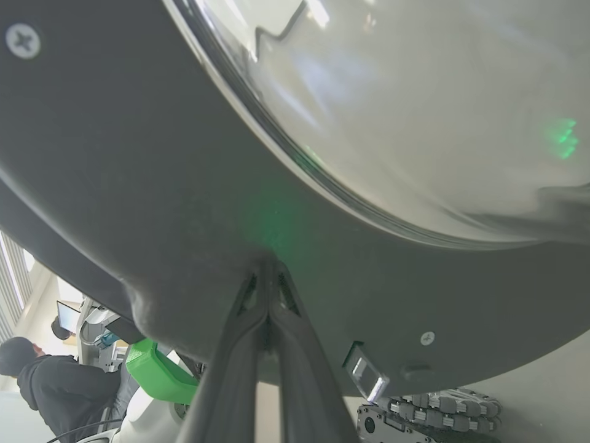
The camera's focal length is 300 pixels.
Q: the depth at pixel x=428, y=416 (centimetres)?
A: Approx. 39.0 cm
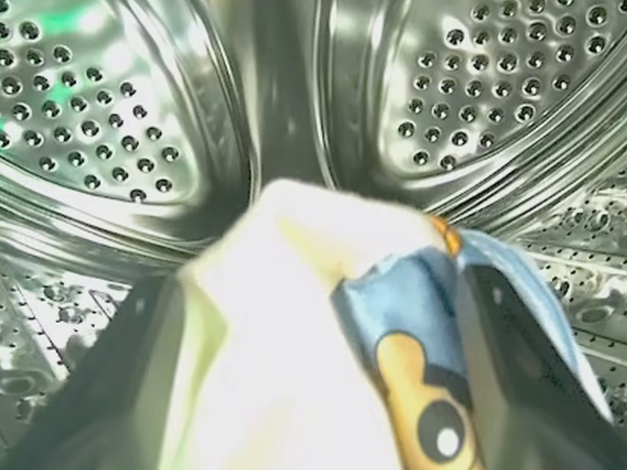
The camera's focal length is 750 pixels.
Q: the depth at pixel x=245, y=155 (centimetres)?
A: Approx. 40.8 cm
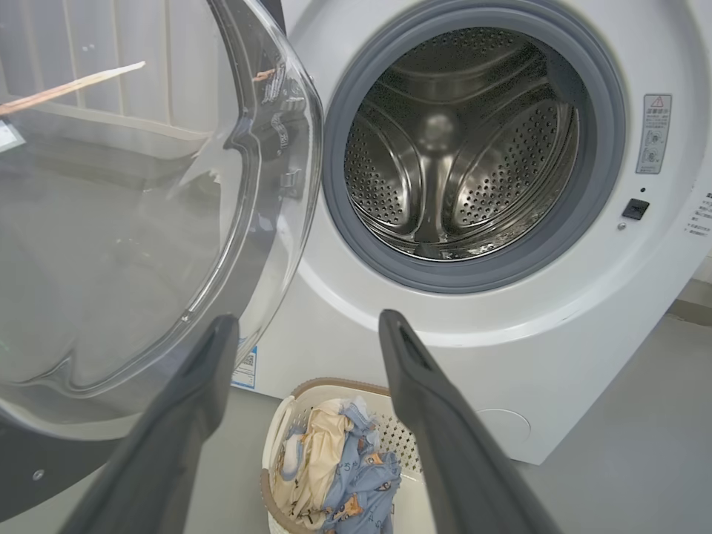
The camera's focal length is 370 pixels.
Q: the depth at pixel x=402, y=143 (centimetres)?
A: Approx. 71.5 cm
